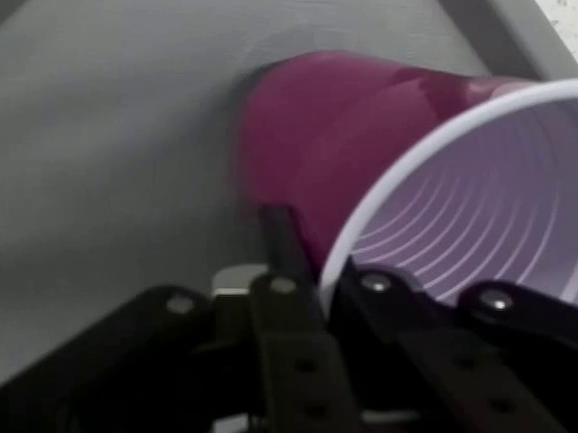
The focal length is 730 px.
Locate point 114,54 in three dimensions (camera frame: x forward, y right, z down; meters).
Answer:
(0.240, -0.059, -0.056)

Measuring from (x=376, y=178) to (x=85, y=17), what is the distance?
0.465ft

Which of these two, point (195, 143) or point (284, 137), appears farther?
point (195, 143)

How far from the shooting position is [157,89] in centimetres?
24.8

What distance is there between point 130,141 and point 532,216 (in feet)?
0.429

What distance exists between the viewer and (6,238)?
0.257 meters

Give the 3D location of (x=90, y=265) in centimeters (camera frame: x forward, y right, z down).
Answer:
(26.7, -7.5, 1.9)

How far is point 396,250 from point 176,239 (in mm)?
85

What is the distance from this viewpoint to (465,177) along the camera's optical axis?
0.215m

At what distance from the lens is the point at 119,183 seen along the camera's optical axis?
258 mm

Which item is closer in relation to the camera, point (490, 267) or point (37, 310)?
point (490, 267)

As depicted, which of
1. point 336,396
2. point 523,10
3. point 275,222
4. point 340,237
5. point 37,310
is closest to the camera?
point 336,396

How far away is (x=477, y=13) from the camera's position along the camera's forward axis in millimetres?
252

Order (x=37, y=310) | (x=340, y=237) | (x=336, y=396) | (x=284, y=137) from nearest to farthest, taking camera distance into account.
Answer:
(x=336, y=396) < (x=340, y=237) < (x=284, y=137) < (x=37, y=310)

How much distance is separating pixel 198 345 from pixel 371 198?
0.041 metres

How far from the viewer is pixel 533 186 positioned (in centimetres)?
19.9

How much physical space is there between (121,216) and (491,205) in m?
0.127

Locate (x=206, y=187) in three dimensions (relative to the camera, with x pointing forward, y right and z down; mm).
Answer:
(265, -30, -11)

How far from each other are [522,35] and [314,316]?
16.8 centimetres

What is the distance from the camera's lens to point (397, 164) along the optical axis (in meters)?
0.132

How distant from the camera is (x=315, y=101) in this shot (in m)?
0.189

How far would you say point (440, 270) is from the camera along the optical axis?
219 mm

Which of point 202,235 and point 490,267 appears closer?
point 490,267
